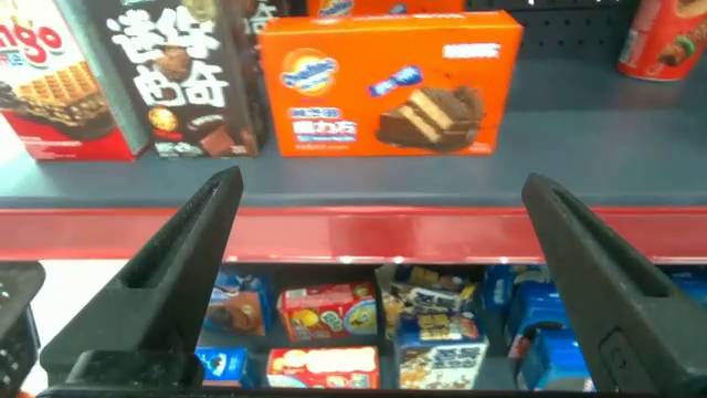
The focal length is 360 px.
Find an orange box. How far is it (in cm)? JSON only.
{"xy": [389, 83], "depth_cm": 26.1}
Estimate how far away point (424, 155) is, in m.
0.30
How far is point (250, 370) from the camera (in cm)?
52.2
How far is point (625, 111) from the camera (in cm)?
34.7
